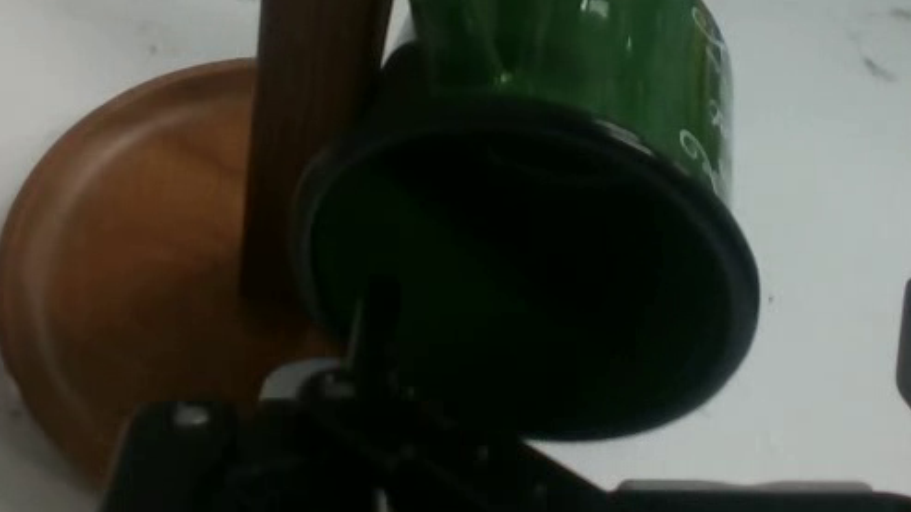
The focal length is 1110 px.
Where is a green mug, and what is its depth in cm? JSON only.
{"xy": [529, 174], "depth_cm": 26.0}
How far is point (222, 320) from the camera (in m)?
0.30
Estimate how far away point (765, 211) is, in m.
0.38
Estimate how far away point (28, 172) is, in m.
0.33
